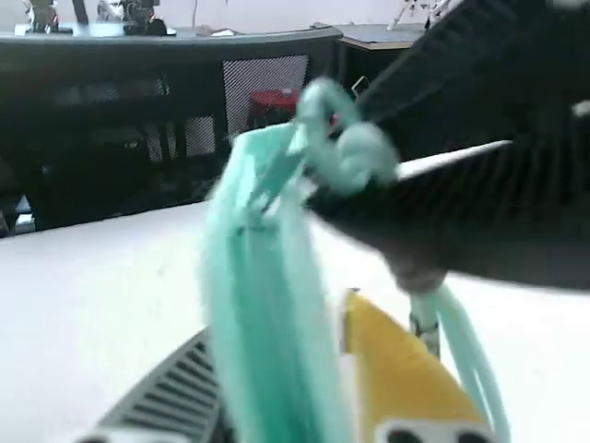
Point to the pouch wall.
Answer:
(263, 315)

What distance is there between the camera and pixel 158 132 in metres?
0.559

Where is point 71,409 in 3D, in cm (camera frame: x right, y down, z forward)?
(-15.1, 12.7, 28.0)

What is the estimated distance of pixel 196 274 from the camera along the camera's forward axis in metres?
0.404

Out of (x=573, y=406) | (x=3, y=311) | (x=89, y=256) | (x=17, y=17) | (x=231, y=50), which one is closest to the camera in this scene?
(x=573, y=406)

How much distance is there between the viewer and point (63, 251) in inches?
16.94

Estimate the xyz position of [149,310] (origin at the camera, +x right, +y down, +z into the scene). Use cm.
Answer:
(-12.7, 7.8, 36.2)

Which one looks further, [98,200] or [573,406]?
[98,200]

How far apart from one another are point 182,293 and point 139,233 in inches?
4.70

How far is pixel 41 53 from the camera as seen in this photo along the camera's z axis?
0.421m

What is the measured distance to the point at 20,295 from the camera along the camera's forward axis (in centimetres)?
37.3

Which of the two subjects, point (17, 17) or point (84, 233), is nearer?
point (84, 233)

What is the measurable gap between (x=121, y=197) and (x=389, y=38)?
5.019ft

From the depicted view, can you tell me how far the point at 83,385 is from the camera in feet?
0.973

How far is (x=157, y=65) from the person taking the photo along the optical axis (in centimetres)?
47.5

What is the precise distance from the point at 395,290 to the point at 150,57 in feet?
1.180

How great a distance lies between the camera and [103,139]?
538 millimetres

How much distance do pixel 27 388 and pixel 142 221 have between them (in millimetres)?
222
